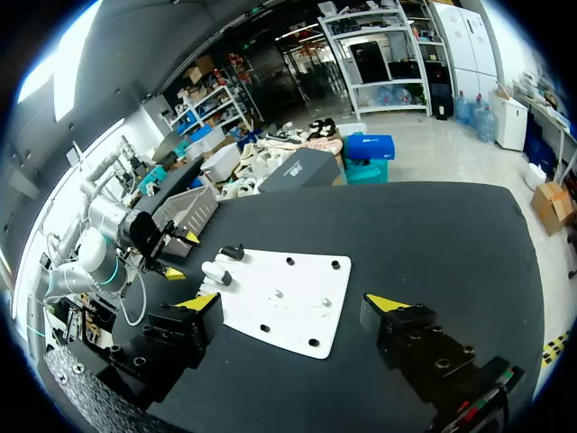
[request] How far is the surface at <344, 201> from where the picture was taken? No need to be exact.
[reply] 382 millimeters, roughly.
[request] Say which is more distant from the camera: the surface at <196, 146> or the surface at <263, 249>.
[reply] The surface at <196, 146> is more distant.
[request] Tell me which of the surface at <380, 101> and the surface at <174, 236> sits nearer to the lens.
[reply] The surface at <174, 236> sits closer.
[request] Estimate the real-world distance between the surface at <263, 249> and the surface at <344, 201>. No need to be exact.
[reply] Around 194 millimeters.
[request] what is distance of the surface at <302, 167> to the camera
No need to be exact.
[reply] Approximately 797 millimeters.
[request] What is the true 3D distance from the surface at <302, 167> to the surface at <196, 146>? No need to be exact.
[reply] I get 2343 millimeters.
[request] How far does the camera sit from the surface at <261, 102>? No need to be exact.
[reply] 3323 millimeters, roughly.
